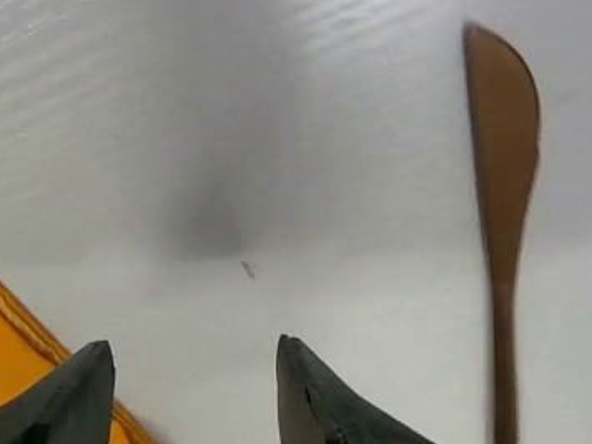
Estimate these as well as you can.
[request] how far left or right do the fingers have to go to be in line with the slim brown knife @ <501, 195>
[reply] right 0.075 metres
